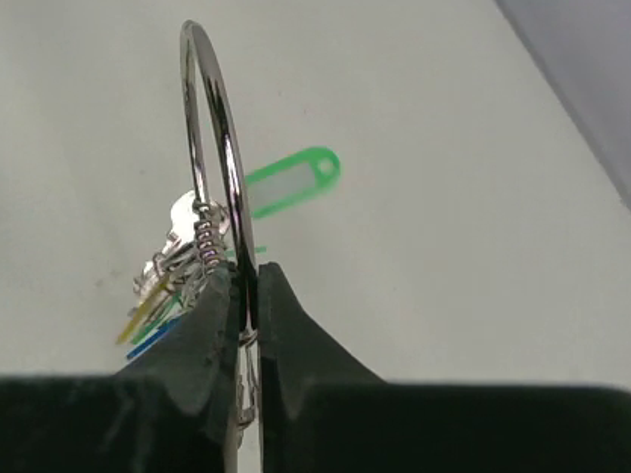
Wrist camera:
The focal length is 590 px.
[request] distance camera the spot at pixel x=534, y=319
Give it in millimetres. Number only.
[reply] 548
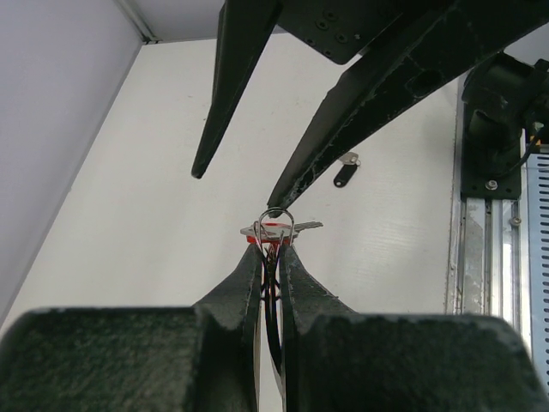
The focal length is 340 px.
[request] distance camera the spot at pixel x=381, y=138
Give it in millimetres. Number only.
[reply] 528
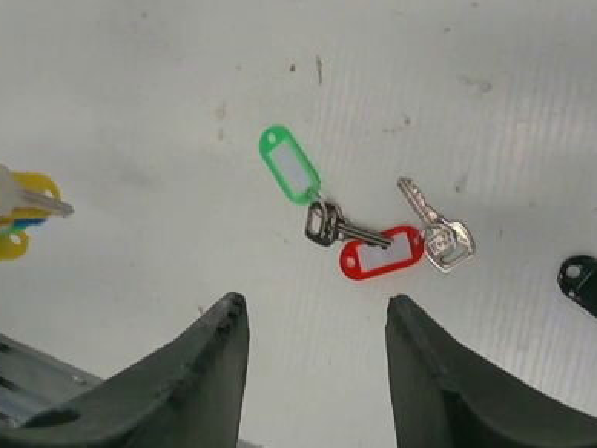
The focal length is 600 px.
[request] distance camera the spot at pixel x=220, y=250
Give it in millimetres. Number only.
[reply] 369
